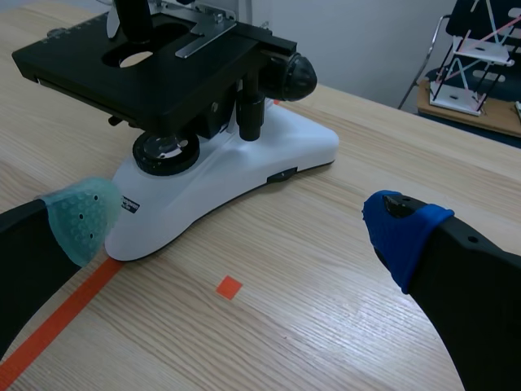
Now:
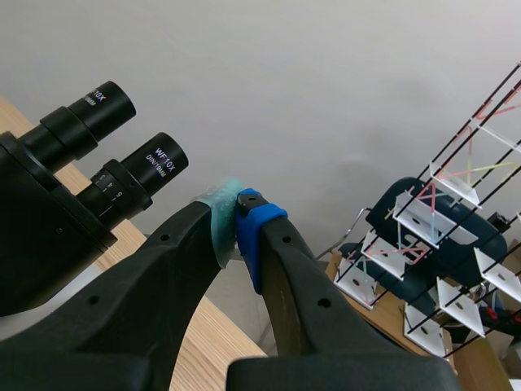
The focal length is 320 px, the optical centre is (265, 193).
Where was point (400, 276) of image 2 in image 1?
[507, 61]
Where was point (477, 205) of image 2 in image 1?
out of view
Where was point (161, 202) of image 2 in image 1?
hidden
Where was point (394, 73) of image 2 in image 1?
out of view
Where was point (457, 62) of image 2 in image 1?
out of view
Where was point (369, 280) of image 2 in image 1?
[467, 93]
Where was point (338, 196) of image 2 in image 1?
[406, 29]
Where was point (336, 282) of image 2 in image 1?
[433, 100]
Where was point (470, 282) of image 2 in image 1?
out of view
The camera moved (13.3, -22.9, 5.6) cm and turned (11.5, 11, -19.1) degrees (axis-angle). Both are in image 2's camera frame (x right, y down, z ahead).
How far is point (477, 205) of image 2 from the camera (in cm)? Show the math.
Same point in image 1: out of view, so can't triangulate
Depth ≈ 84.7 cm
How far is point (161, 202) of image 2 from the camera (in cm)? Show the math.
Same point in image 1: hidden, so can't triangulate
Depth ≈ 137.2 cm
